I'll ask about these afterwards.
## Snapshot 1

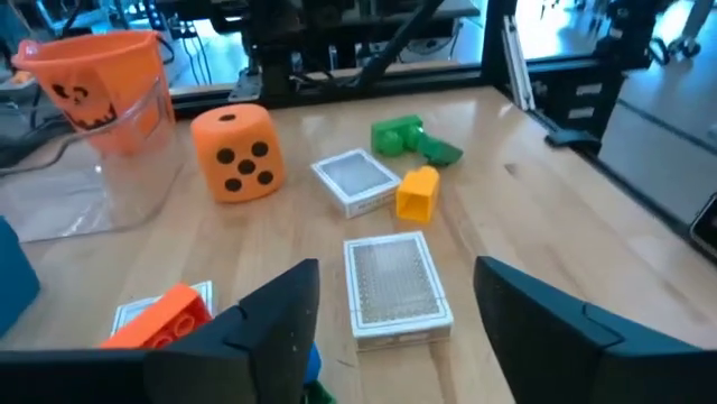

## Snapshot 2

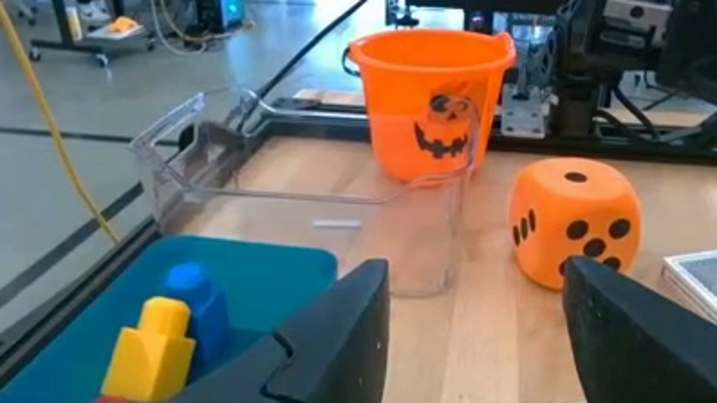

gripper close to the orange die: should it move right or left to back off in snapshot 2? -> Left.
